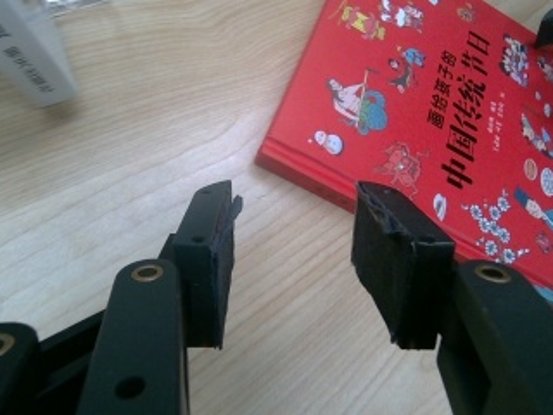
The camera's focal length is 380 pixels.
**From the camera, how far is the surface at column 197, row 101? Roughly is fine. Spell it out.**
sixteen centimetres

**Using depth, how far is the surface at column 294, row 73 from the surface at column 415, row 217? Roughly is fine. Spell it out.**
eleven centimetres

**what depth is the surface at column 429, row 286 at
Roughly is fine. Spell it out.**
eight centimetres

